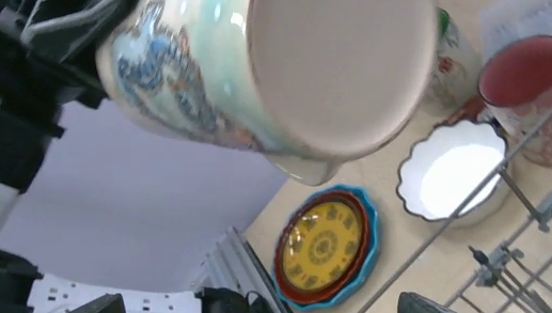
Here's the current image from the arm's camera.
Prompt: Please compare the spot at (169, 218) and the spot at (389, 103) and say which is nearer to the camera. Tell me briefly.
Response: The spot at (389, 103), I think.

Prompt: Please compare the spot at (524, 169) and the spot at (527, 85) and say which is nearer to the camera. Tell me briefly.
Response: The spot at (527, 85), I think.

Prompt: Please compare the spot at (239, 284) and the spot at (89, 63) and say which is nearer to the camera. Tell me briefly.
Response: The spot at (89, 63), I think.

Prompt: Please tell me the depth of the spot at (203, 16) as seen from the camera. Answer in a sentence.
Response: It's roughly 138 millimetres from the lens.

